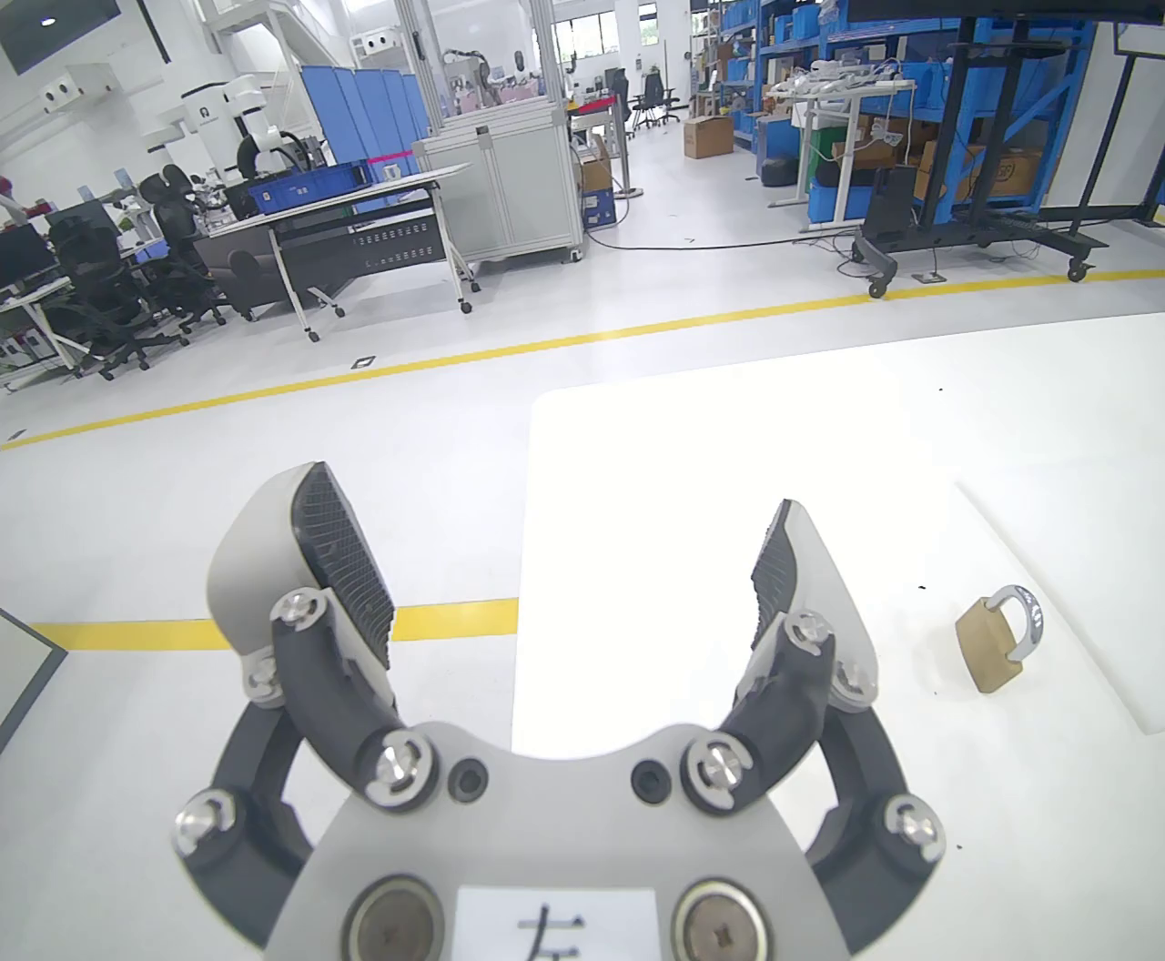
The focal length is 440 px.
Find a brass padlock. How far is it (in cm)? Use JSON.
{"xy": [993, 655], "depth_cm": 22.3}
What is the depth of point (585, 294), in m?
2.487
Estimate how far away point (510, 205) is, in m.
2.813
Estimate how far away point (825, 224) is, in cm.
276.5
